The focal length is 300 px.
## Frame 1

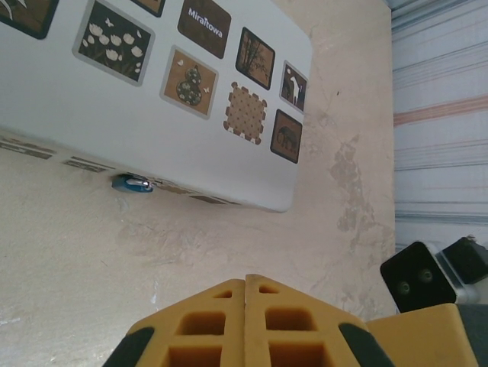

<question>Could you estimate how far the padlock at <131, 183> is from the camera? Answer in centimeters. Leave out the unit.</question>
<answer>21.5</answer>
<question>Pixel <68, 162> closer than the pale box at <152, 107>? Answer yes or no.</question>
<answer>no</answer>
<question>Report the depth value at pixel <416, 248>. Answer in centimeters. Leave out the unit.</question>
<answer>19.0</answer>
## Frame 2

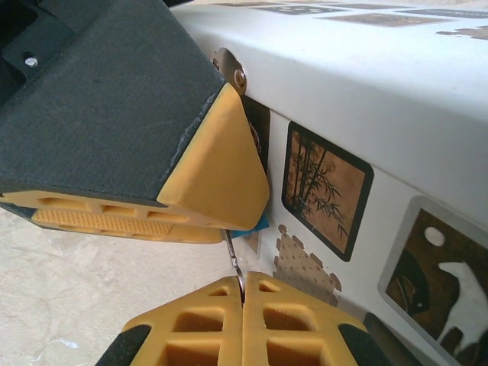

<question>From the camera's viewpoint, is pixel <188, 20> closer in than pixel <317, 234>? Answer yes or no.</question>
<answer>no</answer>
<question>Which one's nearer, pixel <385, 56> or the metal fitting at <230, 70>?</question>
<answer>pixel <385, 56></answer>
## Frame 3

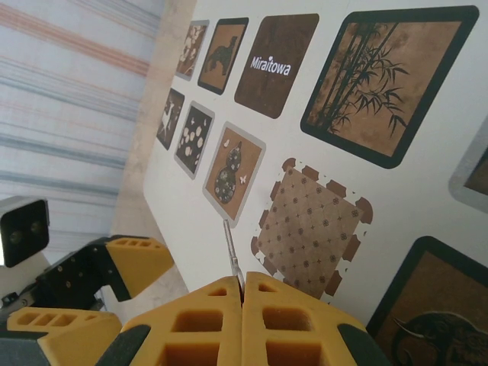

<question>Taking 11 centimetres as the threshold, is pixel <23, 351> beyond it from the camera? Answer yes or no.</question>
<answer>yes</answer>
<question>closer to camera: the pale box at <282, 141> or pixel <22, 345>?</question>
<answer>pale box at <282, 141></answer>
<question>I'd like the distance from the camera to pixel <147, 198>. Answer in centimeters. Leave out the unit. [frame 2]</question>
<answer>6.0</answer>
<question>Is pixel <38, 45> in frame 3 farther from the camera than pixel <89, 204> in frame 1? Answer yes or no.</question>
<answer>yes</answer>
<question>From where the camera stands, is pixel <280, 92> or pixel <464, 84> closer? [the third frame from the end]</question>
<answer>pixel <280, 92></answer>
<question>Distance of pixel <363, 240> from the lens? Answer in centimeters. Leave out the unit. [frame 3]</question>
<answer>7.6</answer>
